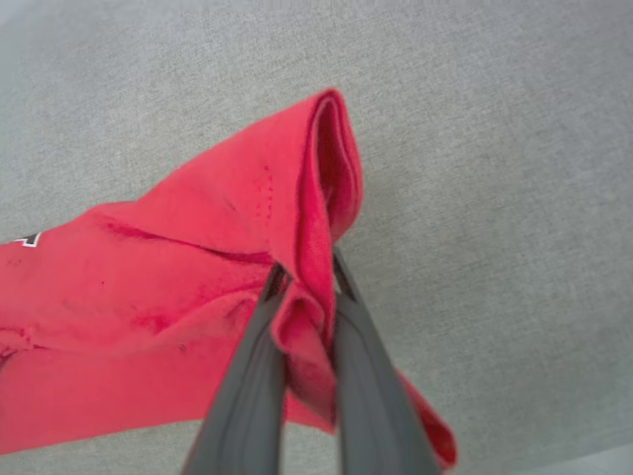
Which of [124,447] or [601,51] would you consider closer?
[601,51]

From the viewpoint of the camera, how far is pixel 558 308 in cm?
16.6

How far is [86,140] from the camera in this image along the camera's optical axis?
9.21 inches

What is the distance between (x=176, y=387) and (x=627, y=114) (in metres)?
0.295

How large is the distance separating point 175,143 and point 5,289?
5.67 inches

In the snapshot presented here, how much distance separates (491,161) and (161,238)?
0.609ft

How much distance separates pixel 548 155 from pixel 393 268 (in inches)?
4.03

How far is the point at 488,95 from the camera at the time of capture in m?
0.183

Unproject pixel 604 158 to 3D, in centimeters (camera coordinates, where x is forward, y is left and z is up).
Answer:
(16.9, -15.1, 4.2)

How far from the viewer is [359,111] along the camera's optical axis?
7.66 inches

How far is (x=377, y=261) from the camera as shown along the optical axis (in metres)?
0.182

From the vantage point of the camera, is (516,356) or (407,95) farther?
(407,95)

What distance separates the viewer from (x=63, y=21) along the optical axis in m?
0.281

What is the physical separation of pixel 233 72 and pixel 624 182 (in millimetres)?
238

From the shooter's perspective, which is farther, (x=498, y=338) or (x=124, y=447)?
(x=124, y=447)

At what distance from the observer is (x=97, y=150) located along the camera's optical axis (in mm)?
230

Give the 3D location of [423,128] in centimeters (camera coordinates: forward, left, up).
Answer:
(18.7, -6.1, 6.3)

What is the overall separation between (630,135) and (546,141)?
0.136 feet

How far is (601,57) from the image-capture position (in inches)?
6.93

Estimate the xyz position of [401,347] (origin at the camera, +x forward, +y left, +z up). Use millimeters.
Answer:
(176, -46, -59)

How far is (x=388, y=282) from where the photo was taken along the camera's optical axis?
0.180 meters
